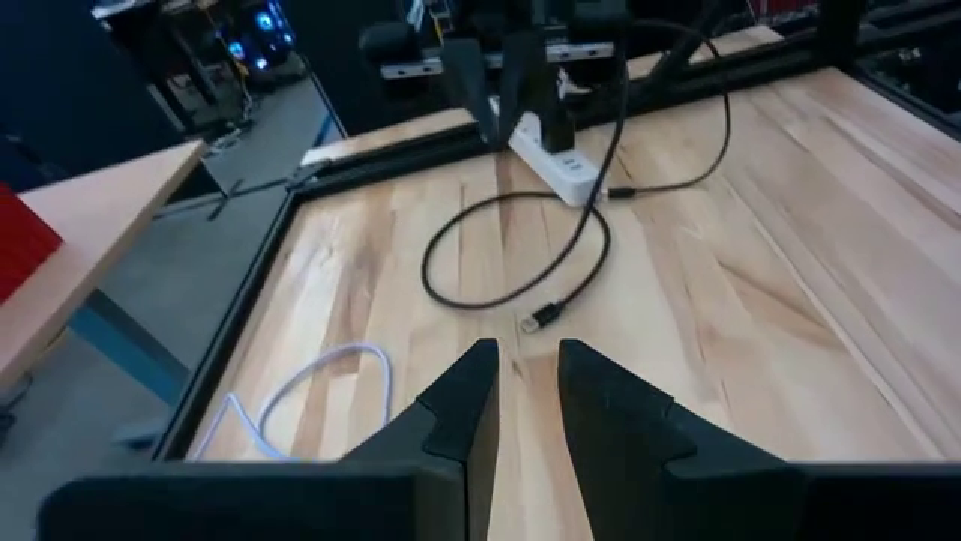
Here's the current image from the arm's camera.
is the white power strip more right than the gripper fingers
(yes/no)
yes
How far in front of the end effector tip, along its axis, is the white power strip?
17.2 inches
